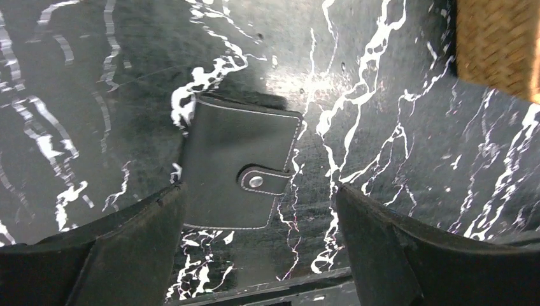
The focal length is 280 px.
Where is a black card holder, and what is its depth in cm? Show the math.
Location: (237, 152)
Edge pixels: (181, 157), (289, 178)
Size in pixels = √((289 - 181)² + (178 - 157)²) = 110 px
Actual size ≈ 8.0 cm
Distance from the camera = focal length × actual size / size in pixels = 280 × 8.0 / 110 = 20.4 cm
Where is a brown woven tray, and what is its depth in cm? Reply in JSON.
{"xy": [497, 58], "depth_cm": 17.4}
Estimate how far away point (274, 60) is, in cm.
18.3
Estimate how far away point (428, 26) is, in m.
0.196
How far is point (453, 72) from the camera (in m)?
0.221
